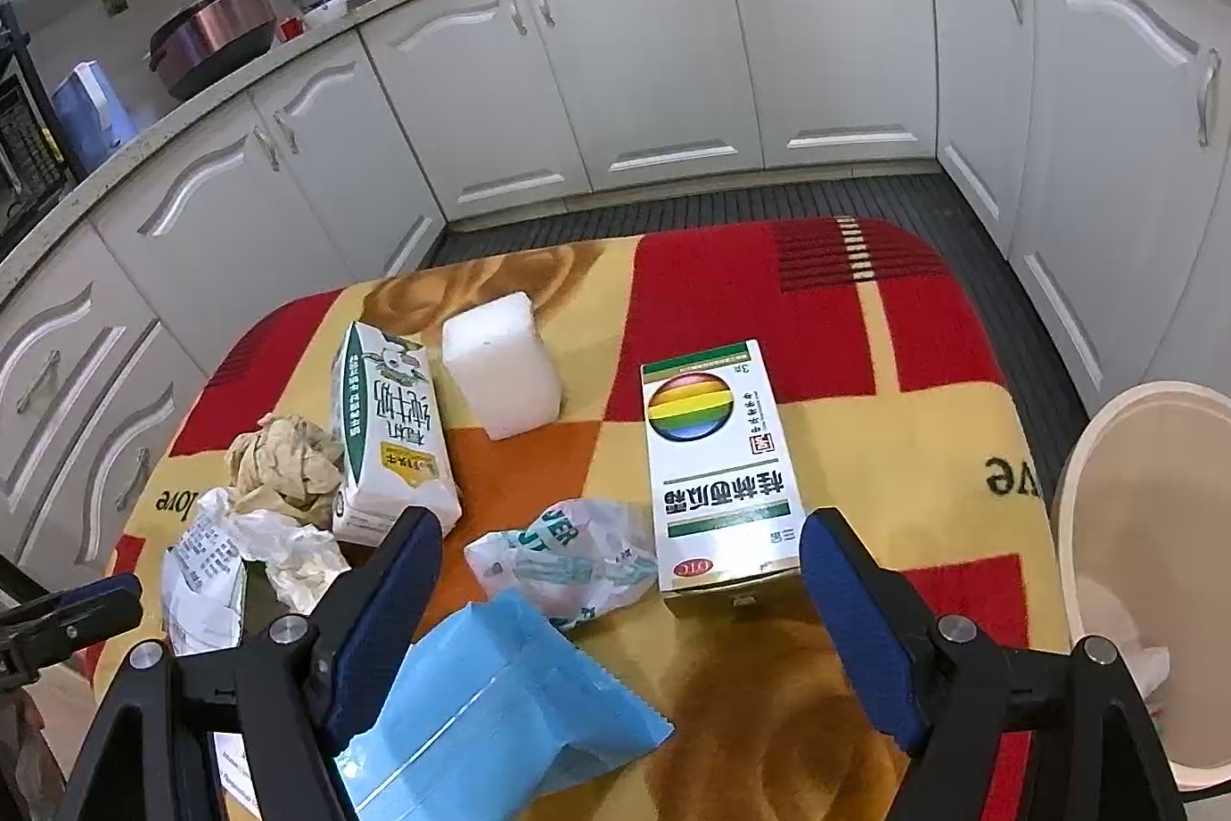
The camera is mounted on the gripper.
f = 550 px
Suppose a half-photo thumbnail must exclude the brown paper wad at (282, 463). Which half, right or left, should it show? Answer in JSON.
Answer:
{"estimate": "right"}
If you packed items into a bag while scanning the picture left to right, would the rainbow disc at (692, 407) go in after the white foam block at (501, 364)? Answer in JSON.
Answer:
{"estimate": "yes"}
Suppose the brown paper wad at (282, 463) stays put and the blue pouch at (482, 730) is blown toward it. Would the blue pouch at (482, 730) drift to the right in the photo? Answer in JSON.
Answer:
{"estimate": "no"}
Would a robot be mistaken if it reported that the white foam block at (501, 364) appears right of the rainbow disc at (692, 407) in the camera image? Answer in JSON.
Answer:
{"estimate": "yes"}
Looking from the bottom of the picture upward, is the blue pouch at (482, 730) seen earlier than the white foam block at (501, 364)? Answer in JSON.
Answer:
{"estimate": "yes"}
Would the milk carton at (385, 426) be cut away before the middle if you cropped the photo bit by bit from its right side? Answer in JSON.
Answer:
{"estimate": "no"}
